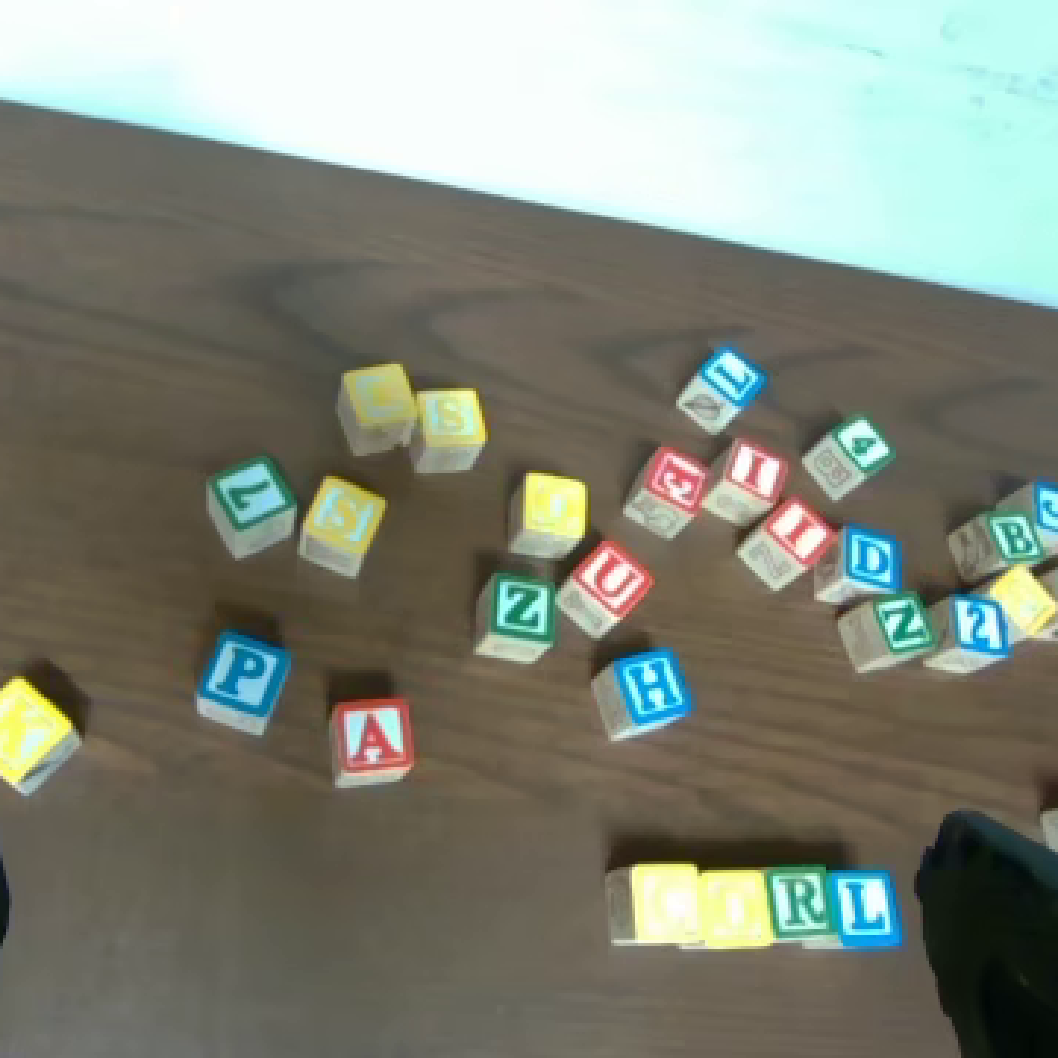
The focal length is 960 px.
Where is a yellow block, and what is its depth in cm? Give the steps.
Location: (733, 894)
Opposite edges: (737, 871), (737, 947)
Apparent size = 947 − 871 = 76 px
Real size ≈ 3.0 cm
Depth = focal length × real size ÷ apparent size = 960 × 3.0 ÷ 76 = 37.9 cm
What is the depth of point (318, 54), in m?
0.49
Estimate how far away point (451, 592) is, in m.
0.46
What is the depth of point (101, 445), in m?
0.45
